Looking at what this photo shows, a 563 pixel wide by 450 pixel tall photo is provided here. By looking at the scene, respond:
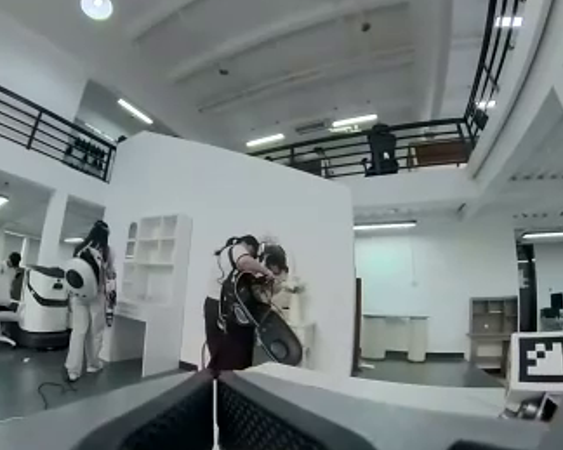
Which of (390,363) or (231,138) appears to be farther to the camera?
(231,138)

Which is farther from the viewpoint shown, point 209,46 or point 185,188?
point 209,46

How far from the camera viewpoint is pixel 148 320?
2197mm

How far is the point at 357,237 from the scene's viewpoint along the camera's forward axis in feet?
15.850

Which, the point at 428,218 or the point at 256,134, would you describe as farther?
the point at 256,134

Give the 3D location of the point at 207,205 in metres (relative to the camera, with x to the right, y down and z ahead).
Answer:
(-0.849, -0.233, 2.974)

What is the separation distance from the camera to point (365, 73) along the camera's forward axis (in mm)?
5768

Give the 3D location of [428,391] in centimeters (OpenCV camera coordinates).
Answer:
(37.5, 38.5, 55.6)

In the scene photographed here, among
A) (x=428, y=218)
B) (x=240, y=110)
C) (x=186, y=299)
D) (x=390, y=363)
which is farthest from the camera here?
(x=240, y=110)

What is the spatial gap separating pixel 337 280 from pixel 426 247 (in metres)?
2.961

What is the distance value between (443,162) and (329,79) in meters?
3.449

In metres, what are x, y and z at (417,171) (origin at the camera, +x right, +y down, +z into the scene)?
(2.083, -0.817, 3.976)

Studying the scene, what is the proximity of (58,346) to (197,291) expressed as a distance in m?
1.833

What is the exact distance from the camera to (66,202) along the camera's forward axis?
10.353 feet

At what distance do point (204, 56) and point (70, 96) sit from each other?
297.3 centimetres

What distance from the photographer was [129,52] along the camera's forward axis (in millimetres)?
4400

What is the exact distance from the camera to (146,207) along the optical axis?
3297 mm

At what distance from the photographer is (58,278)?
2.249 meters

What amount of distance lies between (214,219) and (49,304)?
2.170m

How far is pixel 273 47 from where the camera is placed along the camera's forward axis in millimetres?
5125

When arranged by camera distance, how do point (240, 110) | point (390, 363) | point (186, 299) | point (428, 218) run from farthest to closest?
point (240, 110), point (428, 218), point (390, 363), point (186, 299)

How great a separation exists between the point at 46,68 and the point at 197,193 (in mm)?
3437

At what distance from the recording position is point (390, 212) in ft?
15.025
